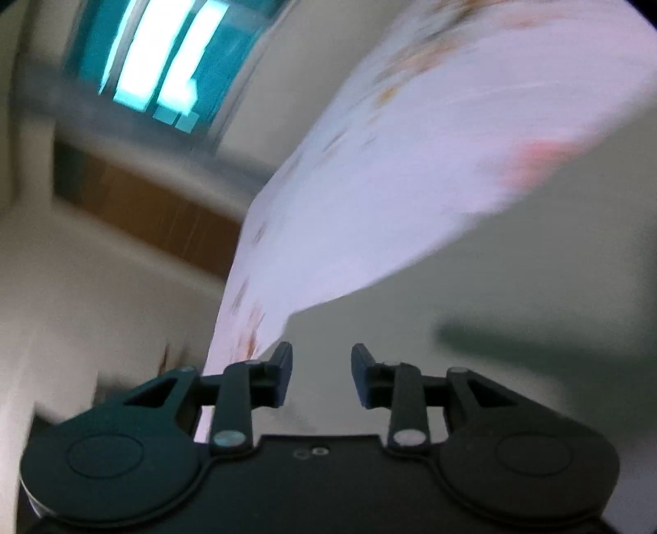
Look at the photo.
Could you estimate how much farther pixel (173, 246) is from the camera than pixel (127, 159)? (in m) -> 0.62 m
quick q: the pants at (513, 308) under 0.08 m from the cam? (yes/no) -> no
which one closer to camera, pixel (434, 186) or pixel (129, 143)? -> pixel (434, 186)
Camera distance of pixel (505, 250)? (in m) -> 0.17 m
